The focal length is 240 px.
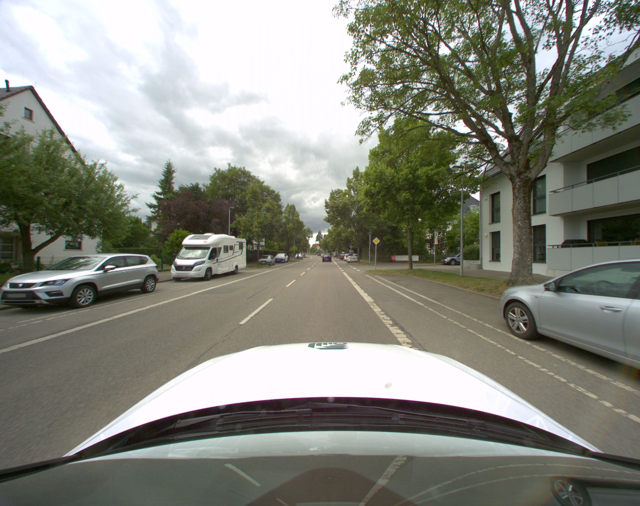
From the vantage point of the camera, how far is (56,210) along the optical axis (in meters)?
11.2

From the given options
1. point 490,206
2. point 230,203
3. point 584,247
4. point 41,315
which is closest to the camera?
point 41,315

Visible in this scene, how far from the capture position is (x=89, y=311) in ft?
21.9

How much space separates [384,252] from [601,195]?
30.8m

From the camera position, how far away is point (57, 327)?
206 inches

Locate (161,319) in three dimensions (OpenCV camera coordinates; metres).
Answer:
(-3.92, 1.61, 5.78)

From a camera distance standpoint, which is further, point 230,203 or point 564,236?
point 230,203

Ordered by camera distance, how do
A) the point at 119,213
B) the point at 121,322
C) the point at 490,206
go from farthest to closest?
the point at 490,206 > the point at 119,213 > the point at 121,322

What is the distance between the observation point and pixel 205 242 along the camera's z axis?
14635mm

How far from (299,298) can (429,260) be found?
2827cm

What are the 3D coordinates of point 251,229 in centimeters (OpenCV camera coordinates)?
(-797, -239, 2633)

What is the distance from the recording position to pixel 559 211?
39.8 ft

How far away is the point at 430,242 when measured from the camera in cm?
3415

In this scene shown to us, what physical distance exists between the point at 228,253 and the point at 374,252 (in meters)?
30.2

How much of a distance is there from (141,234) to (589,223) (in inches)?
1637

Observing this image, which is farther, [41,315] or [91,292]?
[91,292]

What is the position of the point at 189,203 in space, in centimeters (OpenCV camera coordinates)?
(-1536, -536, 2713)

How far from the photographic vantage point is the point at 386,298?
8.00 meters

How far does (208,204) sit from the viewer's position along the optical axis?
96.8 ft

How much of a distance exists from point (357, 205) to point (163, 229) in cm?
2293

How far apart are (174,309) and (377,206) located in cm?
1629

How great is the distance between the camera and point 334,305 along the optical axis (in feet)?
23.0

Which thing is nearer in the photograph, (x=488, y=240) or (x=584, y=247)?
(x=584, y=247)
